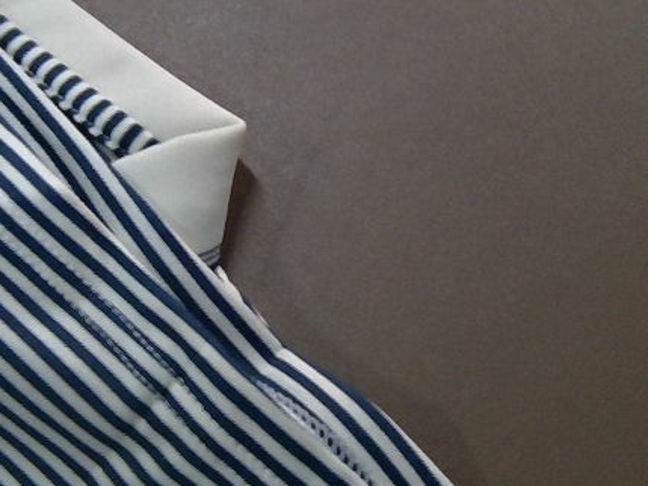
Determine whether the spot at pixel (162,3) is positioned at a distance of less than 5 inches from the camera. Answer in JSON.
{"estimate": false}
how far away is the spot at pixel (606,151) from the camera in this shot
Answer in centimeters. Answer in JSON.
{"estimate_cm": 20.7}
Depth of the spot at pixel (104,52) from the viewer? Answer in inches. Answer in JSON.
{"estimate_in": 8.2}
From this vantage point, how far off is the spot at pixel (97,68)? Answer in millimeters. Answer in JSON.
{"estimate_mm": 206}
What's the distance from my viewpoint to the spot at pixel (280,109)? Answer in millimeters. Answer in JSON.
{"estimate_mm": 211}
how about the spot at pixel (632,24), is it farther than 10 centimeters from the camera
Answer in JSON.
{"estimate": true}
